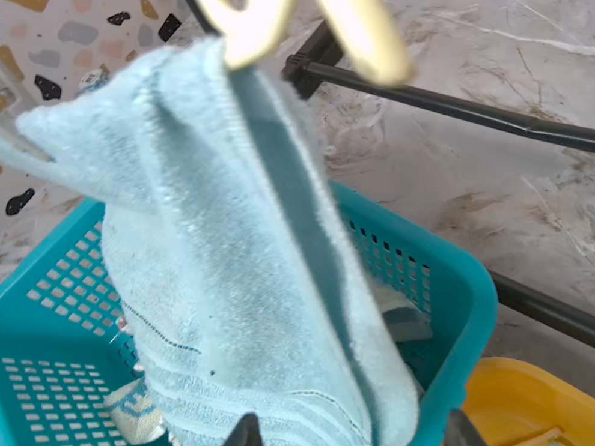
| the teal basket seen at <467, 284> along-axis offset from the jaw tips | 4.8 in |
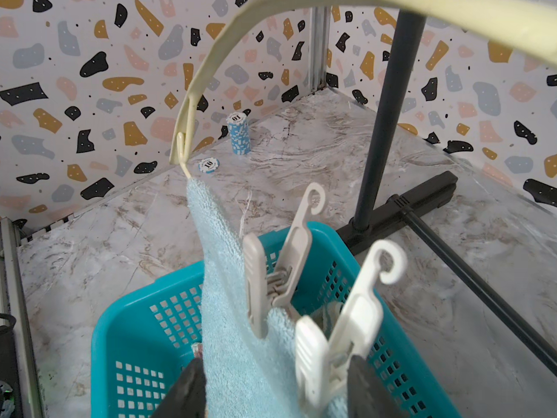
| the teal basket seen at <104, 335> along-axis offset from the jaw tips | 4.9 in |
